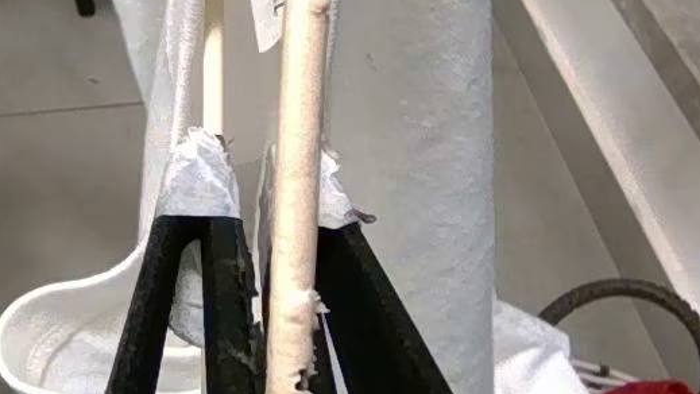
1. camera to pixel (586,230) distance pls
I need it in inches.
40 in
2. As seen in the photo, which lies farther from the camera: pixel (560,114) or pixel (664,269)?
pixel (560,114)
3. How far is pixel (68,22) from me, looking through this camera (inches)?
49 in
